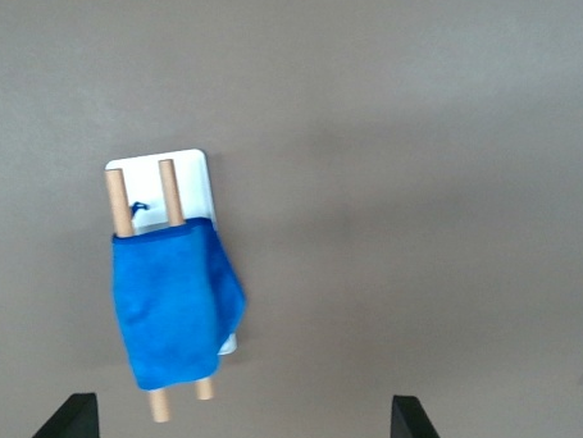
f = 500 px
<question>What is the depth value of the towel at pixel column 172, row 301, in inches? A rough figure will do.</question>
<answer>17 in</answer>
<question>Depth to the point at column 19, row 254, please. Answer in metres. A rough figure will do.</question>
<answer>0.54 m</answer>
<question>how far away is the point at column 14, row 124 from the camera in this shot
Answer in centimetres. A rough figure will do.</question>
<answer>52 cm</answer>
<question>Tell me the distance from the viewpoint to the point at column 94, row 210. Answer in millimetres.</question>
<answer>545 mm</answer>
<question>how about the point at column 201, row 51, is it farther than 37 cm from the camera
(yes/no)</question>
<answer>yes</answer>
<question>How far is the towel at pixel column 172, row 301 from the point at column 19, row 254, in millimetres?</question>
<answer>223 mm</answer>
